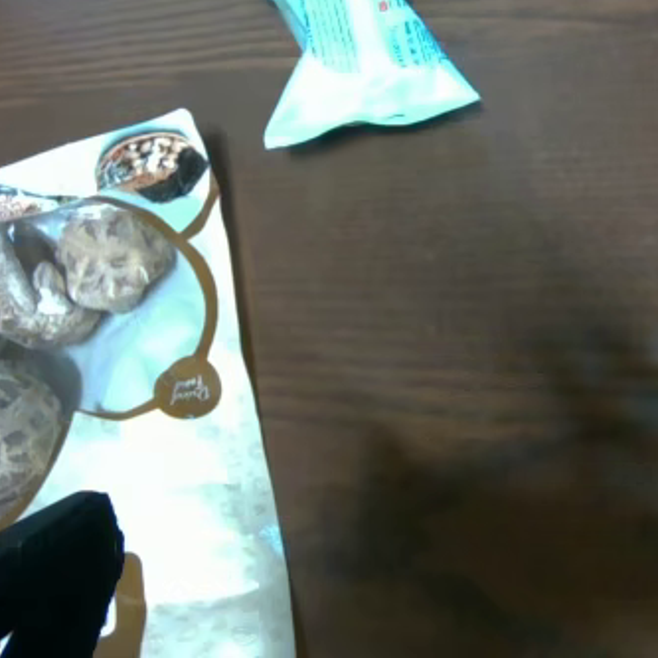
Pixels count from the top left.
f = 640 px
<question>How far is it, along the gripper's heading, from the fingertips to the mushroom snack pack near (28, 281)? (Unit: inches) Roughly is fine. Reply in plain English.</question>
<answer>5 in in the pointing direction.</answer>
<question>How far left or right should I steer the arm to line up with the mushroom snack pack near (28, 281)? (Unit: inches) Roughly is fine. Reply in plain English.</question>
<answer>Close to 5 in to the left.</answer>
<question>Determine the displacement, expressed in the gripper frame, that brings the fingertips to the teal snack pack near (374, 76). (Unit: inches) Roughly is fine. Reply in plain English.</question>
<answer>Travel 1 in to the left, 2 in up and 8 in forward.</answer>
